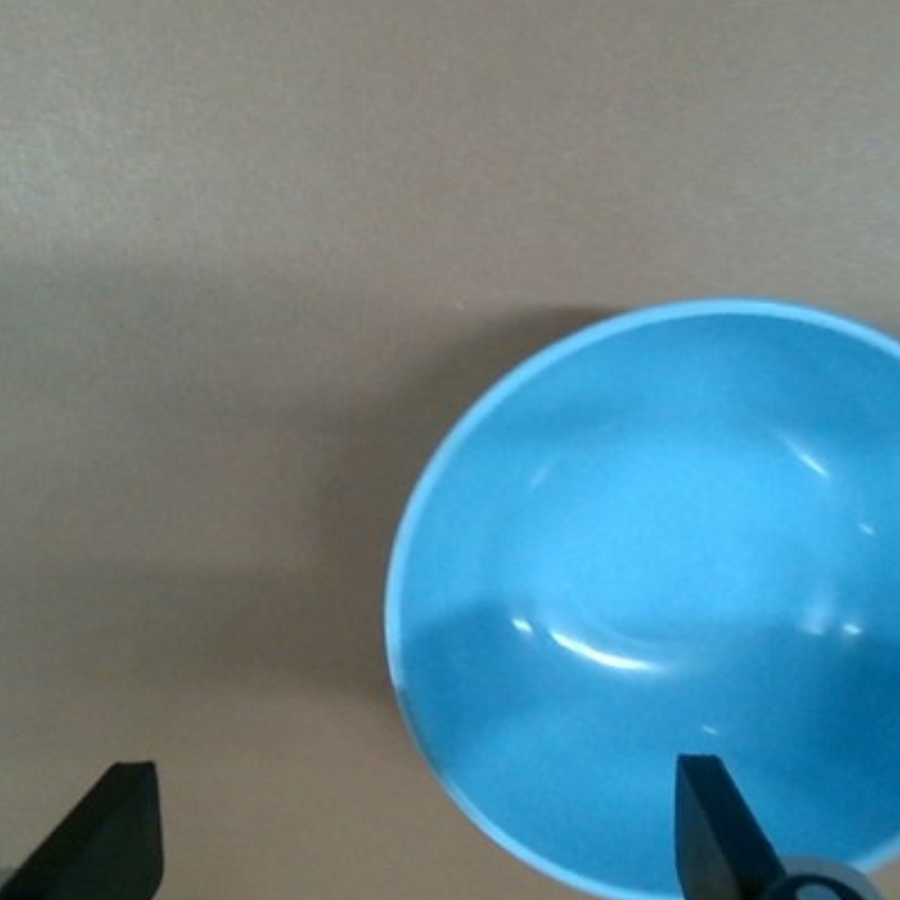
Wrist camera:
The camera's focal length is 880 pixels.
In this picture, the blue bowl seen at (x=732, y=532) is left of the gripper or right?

Looks like right.

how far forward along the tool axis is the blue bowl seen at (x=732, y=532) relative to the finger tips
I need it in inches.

2.5 in.

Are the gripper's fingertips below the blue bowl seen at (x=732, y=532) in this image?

Yes.

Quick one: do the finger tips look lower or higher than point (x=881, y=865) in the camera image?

The finger tips are higher in the camera image.

